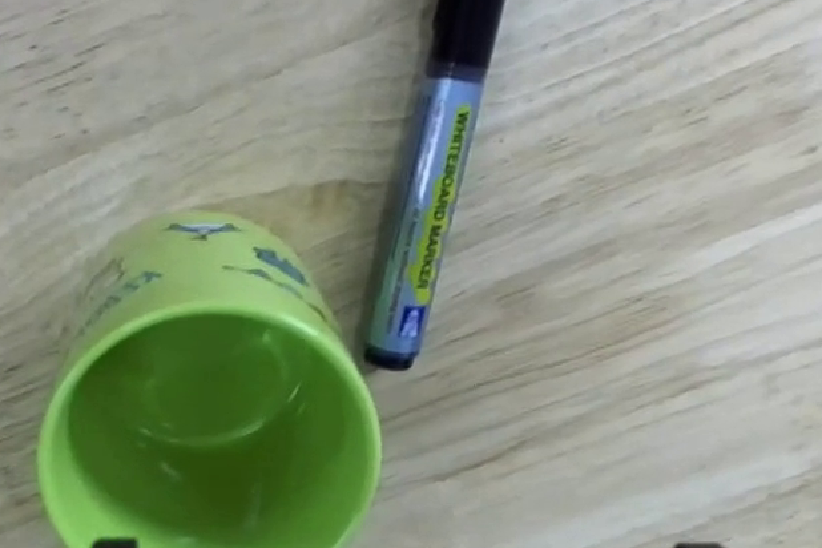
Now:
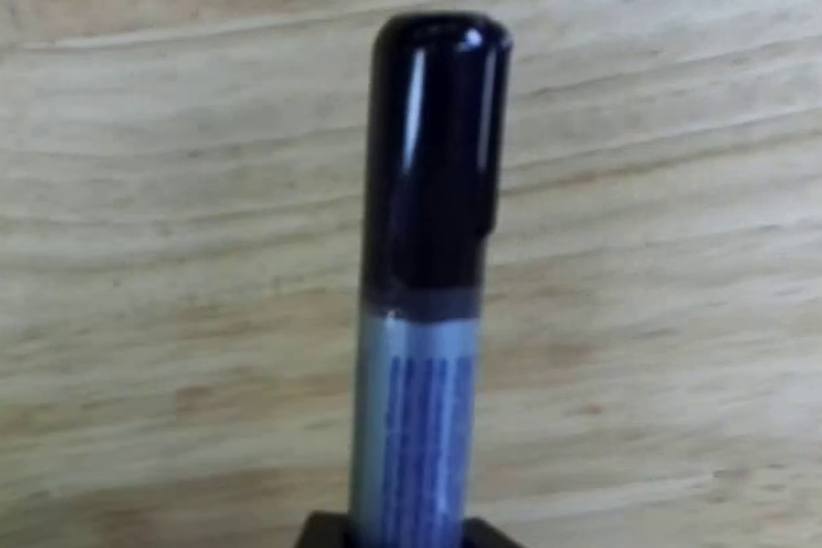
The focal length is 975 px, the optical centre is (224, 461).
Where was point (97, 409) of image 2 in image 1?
[494, 225]
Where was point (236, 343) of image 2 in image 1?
[579, 161]
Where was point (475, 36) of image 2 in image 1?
out of view
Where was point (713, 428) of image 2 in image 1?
out of view
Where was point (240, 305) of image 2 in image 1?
[580, 135]
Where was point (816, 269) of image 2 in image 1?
out of view
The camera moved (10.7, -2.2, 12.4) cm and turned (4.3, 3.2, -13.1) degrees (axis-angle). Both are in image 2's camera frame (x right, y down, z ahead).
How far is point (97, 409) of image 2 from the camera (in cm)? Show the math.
Same point in image 1: (494, 225)
Lens distortion: small
Corrected for the turn = (494, 225) rotated by (-4.3, -3.2, 13.1) degrees = (470, 362)
Parallax in x = 470 − 97 = 373 px
Pixels from centre = 470 − 224 = 246 px
Depth = (focal length × move right − pixels from centre × move ahead) / parallax = (975 × 10.7 − 246 × 12.4) / 373 = (10432.5 − 3050.4) / 373 = 7382.1 / 373 = 19.8 cm
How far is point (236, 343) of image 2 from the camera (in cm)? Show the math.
Same point in image 1: (579, 161)
Lens distortion: small
Corrected for the turn = (579, 161) rotated by (-4.3, -3.2, 13.1) degrees = (562, 322)
Parallax in x = 562 − 236 = 326 px
Pixels from centre = 562 − 224 = 338 px
Depth = (focal length × move right − pixels from centre × move ahead) / parallax = (975 × 10.7 − 338 × 12.4) / 326 = (10432.5 − 4191.2) / 326 = 6241.3 / 326 = 19.1 cm
